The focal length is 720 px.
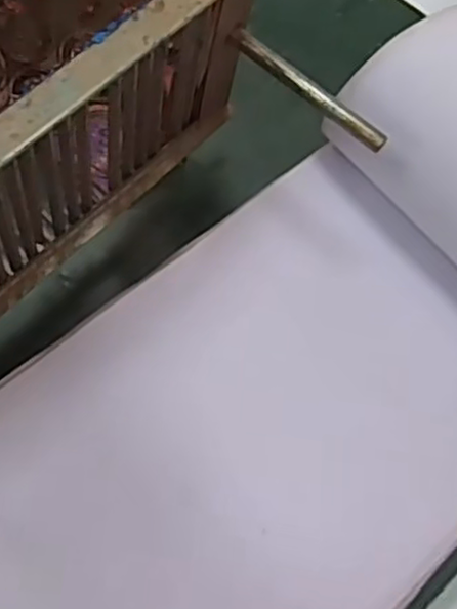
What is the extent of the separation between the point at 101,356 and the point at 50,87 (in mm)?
220

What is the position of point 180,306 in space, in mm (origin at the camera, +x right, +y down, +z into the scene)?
(-34, -1, 506)

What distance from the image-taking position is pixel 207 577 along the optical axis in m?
0.475

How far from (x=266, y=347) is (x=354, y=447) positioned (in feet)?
0.272

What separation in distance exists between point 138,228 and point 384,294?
0.198 metres

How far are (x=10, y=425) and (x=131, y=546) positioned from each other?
0.106 metres

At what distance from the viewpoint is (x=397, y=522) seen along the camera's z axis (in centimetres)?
48.2

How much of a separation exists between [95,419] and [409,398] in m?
0.207

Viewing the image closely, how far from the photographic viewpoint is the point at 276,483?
1.612 ft

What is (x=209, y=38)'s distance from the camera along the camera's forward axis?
442 millimetres

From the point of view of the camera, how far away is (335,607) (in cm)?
46.8

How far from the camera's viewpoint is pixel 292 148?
63.4 centimetres

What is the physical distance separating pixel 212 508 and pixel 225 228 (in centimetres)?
18.6

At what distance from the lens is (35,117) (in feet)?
1.025

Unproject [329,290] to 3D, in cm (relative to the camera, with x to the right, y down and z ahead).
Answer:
(7.0, -1.2, 52.0)

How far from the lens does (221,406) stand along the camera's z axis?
1.638 ft

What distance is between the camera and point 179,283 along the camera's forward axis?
50.9cm

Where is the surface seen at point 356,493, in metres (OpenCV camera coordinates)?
(0.078, 0.114, 0.489)
